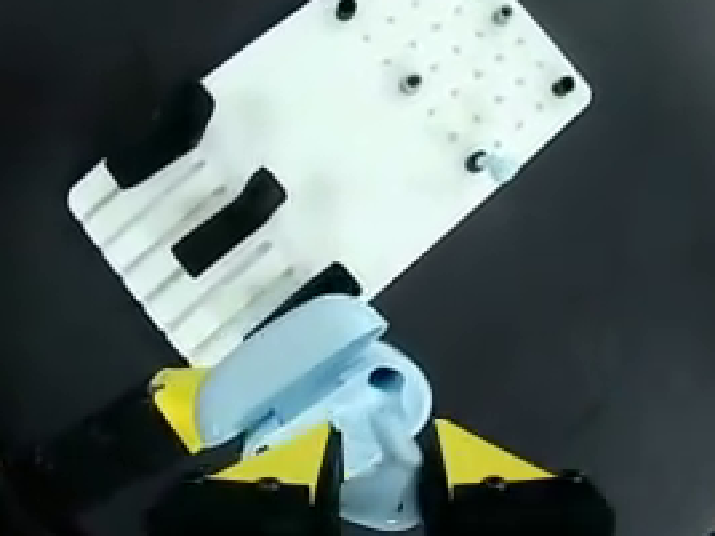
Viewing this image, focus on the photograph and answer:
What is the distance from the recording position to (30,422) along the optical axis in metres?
0.298

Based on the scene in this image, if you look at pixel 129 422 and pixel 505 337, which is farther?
pixel 505 337

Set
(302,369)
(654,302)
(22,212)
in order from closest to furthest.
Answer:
(302,369)
(22,212)
(654,302)

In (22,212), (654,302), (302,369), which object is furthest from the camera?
(654,302)

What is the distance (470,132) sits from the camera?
12.75 inches

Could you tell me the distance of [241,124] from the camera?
0.308 m

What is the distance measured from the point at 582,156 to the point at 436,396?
0.178 metres

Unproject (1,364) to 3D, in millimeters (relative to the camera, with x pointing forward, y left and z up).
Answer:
(296, 221, -63)

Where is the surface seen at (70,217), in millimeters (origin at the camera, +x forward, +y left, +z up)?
(303, 170, 27)

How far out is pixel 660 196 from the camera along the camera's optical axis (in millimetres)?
346

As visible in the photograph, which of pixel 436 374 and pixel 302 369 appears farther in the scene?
pixel 436 374

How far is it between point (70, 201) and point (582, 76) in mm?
331

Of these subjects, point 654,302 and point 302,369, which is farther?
point 654,302

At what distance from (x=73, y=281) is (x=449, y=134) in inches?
9.39

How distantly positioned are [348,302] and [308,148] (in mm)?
206

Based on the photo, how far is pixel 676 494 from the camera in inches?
13.72

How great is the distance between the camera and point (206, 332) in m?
0.306

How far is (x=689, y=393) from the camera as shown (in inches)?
13.73

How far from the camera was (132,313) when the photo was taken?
0.307 meters

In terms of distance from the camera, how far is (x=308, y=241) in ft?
1.026

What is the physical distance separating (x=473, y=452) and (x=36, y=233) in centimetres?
30.0

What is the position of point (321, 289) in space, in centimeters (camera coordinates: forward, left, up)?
(28.9, 1.8, -1.1)

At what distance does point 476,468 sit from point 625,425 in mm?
305
